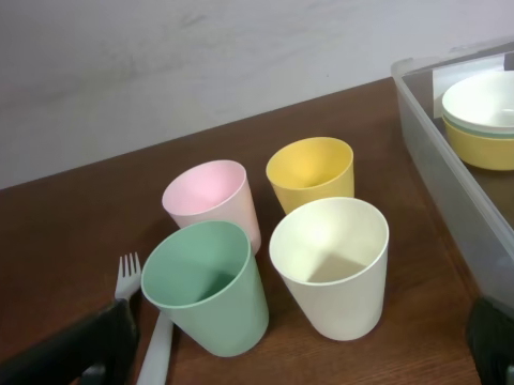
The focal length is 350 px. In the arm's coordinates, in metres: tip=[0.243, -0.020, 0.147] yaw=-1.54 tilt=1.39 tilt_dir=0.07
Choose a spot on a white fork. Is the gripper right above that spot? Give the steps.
White fork: pixel (129, 265)
Where the gripper would land: below the picture
Gap right in the picture ≈ -0.227 m
Gap up in the picture ≈ 0.195 m
Picture right, in the arm's axes = (cos(yaw), sin(yaw)) = (cos(-1.54), sin(-1.54)) = (0.031, -1.000)
Picture up, in the arm's axes = (-sin(yaw), cos(yaw)) = (1.000, 0.031)
Move = gap right · picture right + gap up · picture up = -0.227 · (0.031, -1.000) + 0.195 · (1.000, 0.031) = (0.188, 0.233) m
Target = tip + move = (0.243, -0.020) + (0.188, 0.233) = (0.431, 0.213) m
Distance to move = √(0.188² + 0.233²) = 0.299 m
Lined up (within 0.02 m)? 0.299 ≥ 0.02, so no
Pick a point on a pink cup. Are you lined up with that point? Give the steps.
Pink cup: pixel (208, 196)
Where the gripper would land: below the picture
Gap right in the picture ≈ -0.118 m
Gap up in the picture ≈ 0.216 m
Picture right, in the arm's axes = (cos(yaw), sin(yaw)) = (cos(-1.54), sin(-1.54)) = (0.031, -1.000)
Picture up, in the arm's axes = (-sin(yaw), cos(yaw)) = (1.000, 0.031)
Move = gap right · picture right + gap up · picture up = -0.118 · (0.031, -1.000) + 0.216 · (1.000, 0.031) = (0.212, 0.125) m
Target = tip + move = (0.243, -0.020) + (0.212, 0.125) = (0.455, 0.105) m
Distance to move = √(0.212² + 0.125²) = 0.246 m
Lined up (within 0.02 m)? 0.246 ≥ 0.02, so no
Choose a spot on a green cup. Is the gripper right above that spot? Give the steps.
Green cup: pixel (202, 287)
Where the gripper would land: below the picture
Gap right in the picture ≈ -0.115 m
Gap up in the picture ≈ 0.130 m
Picture right, in the arm's axes = (cos(yaw), sin(yaw)) = (cos(-1.54), sin(-1.54)) = (0.031, -1.000)
Picture up, in the arm's axes = (-sin(yaw), cos(yaw)) = (1.000, 0.031)
Move = gap right · picture right + gap up · picture up = -0.115 · (0.031, -1.000) + 0.130 · (1.000, 0.031) = (0.126, 0.119) m
Target = tip + move = (0.243, -0.020) + (0.126, 0.119) = (0.369, 0.099) m
Distance to move = √(0.126² + 0.119²) = 0.173 m
Lined up (within 0.02 m)? 0.173 ≥ 0.02, so no
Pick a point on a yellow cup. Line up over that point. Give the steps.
Yellow cup: pixel (310, 167)
Where the gripper would land: below the picture
Gap right in the picture ≈ -0.016 m
Gap up in the picture ≈ 0.229 m
Picture right, in the arm's axes = (cos(yaw), sin(yaw)) = (cos(-1.54), sin(-1.54)) = (0.031, -1.000)
Picture up, in the arm's axes = (-sin(yaw), cos(yaw)) = (1.000, 0.031)
Move = gap right · picture right + gap up · picture up = -0.016 · (0.031, -1.000) + 0.229 · (1.000, 0.031) = (0.229, 0.023) m
Target = tip + move = (0.243, -0.020) + (0.229, 0.023) = (0.472, 0.003) m
Distance to move = √(0.229² + 0.023²) = 0.230 m
Already lined up (within 0.02 m)? 0.230 ≥ 0.02, so no
